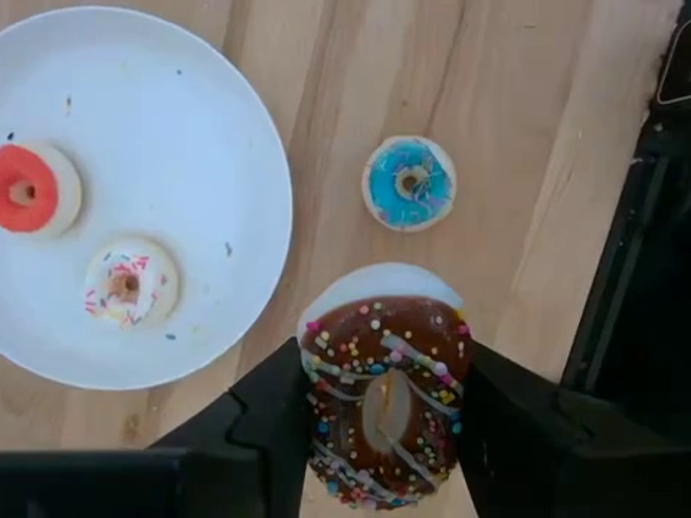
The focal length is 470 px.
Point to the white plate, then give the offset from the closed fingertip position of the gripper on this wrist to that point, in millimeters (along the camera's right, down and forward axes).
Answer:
(210, 87), offset (-75, -108, 127)

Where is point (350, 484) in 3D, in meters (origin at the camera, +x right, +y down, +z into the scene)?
(0.001, 0.044, 0.091)

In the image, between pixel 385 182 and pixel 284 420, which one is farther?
pixel 385 182

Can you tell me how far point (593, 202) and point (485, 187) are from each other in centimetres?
6.0

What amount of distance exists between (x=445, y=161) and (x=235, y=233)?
118 millimetres

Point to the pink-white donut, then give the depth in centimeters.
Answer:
(128, 284), 23.8 centimeters

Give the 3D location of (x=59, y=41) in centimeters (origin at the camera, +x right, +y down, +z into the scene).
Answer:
(-14.6, -11.2, 23.2)

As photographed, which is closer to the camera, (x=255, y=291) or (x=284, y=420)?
(x=284, y=420)

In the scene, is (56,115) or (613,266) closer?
(56,115)

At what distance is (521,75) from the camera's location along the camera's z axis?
25.0 centimetres

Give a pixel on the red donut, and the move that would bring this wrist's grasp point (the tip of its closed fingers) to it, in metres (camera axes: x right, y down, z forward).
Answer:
[28, 190], offset (-0.171, -0.056, 0.125)

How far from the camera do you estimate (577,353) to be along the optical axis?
0.270m

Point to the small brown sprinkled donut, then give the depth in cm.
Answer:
(423, 432), 8.9 cm

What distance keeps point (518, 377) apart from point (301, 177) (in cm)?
19.2

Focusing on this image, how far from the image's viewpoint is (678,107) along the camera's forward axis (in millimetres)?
233

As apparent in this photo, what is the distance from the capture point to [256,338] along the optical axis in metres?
0.264

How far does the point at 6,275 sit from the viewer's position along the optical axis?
24.9 cm

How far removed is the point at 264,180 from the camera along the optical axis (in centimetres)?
24.3

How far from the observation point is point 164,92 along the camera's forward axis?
241 millimetres

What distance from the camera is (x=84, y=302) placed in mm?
254

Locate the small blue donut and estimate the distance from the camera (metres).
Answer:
[409, 183], 0.241 metres

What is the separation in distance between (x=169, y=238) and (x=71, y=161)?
0.215 ft
